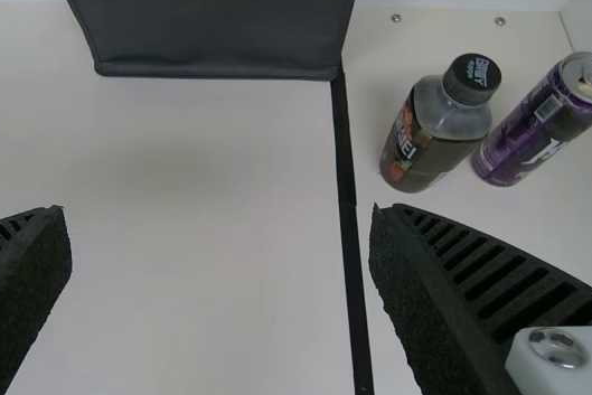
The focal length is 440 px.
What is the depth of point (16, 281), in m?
0.09
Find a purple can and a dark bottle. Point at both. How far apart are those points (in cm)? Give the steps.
Purple can: pixel (542, 123), depth ≈ 39.2 cm
Dark bottle: pixel (435, 129), depth ≈ 37.6 cm
Difference in the image plane ≈ 10.4 cm
Depth difference = 39.2 - 37.6 = 1.6 cm
Straight-line distance = √(difference in the image plane² + depth difference²) = √(10.4² + 1.6²) = 10.5 cm
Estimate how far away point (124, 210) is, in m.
0.47
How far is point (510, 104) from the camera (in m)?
0.54
